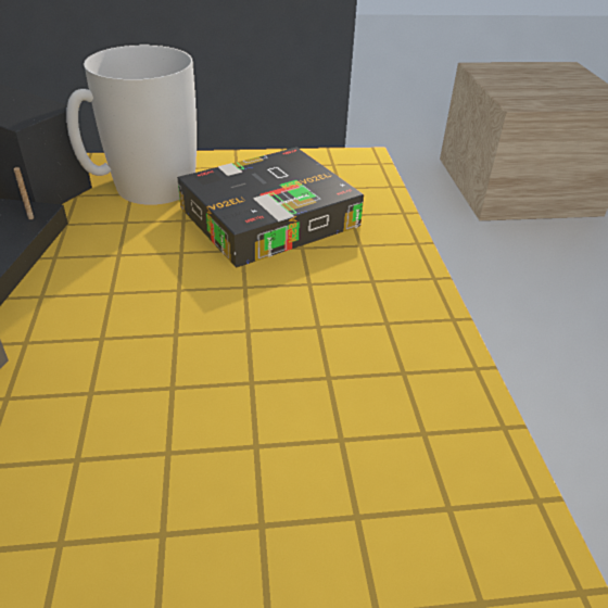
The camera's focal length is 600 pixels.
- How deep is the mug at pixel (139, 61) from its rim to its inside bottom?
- About 12.5 cm.
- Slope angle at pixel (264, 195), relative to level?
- About 0°.
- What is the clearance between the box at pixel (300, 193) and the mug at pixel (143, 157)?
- About 1.2 cm.
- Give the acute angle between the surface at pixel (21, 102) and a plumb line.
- About 90°.
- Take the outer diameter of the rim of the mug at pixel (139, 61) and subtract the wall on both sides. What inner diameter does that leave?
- About 9.6 cm.
